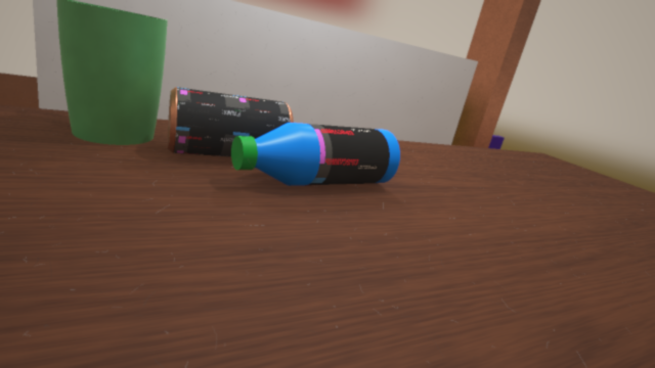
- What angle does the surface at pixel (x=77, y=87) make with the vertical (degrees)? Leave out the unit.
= 5
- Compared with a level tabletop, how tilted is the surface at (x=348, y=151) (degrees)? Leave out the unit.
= 64
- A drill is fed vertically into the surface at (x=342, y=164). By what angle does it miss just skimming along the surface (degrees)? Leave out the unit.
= 3
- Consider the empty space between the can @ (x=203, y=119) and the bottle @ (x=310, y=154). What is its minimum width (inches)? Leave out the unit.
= 0.4
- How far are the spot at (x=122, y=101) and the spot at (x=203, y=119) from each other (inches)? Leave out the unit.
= 3.1
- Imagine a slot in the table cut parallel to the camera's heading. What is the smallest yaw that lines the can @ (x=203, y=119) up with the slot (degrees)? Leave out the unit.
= 63
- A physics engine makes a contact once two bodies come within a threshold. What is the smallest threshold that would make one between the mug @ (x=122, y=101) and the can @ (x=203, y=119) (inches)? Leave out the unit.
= 0.5
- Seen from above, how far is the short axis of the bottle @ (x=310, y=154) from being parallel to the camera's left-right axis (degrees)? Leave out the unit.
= 54
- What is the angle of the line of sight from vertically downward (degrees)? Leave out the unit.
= 70
